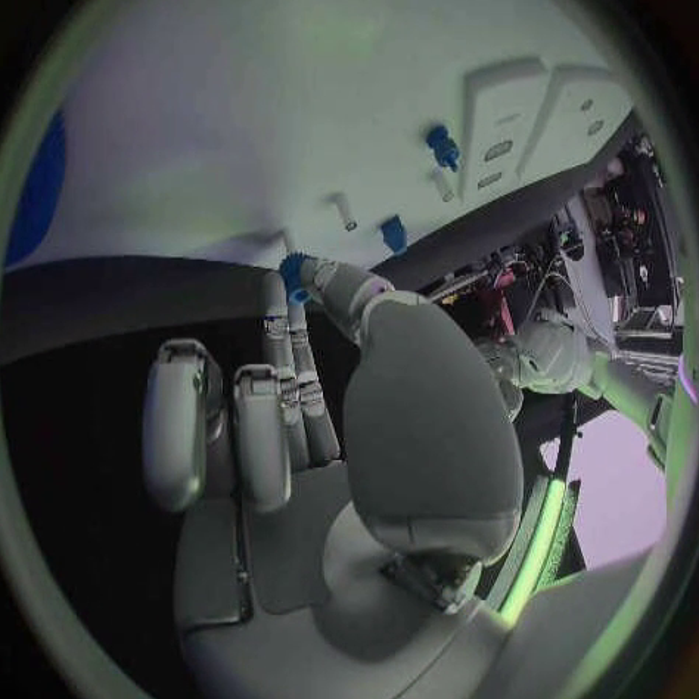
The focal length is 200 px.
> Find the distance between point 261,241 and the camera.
12.0cm.
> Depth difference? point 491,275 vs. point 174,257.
102.6cm.
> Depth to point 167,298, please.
12.1cm.
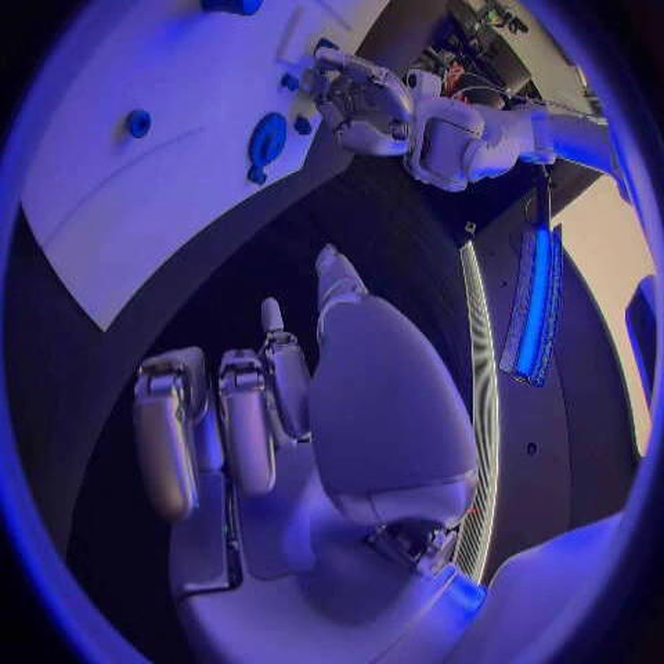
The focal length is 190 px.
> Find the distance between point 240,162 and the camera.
17.8cm.
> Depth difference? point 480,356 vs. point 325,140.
90.0cm.
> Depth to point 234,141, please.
14.6cm.
